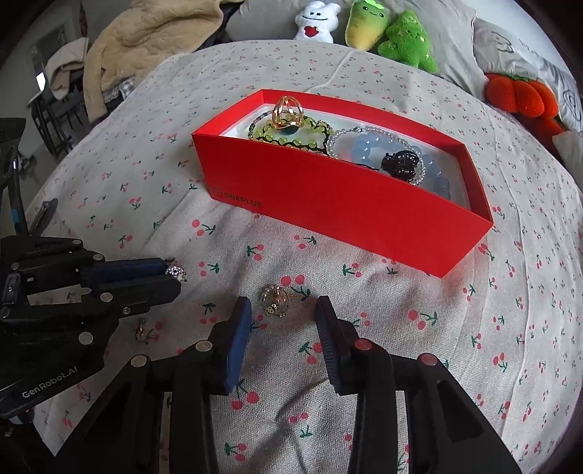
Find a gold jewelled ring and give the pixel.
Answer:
(275,300)

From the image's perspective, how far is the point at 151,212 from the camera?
0.155 m

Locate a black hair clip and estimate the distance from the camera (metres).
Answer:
(400, 162), 0.114 metres

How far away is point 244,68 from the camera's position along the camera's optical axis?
0.328 m

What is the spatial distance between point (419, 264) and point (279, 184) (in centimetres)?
9.9

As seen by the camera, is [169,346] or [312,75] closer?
[169,346]

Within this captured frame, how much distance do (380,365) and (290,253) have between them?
86 mm

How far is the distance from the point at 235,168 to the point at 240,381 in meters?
0.119

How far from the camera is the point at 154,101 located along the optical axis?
0.304 meters

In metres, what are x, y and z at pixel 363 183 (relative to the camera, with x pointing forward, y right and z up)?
(0.100, 0.038, 0.030)

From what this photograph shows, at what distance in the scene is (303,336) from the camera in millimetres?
110

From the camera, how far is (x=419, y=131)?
135 mm

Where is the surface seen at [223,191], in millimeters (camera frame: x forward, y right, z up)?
(152, -44, 39)

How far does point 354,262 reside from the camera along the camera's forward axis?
0.430 feet

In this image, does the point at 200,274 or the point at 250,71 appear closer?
the point at 200,274

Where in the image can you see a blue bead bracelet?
(368, 149)

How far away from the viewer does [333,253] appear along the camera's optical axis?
0.443 feet

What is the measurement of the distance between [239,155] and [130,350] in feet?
0.434

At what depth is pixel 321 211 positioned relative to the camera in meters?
0.127

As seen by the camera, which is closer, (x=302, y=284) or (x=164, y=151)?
(x=302, y=284)

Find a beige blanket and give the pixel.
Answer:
(153, 39)
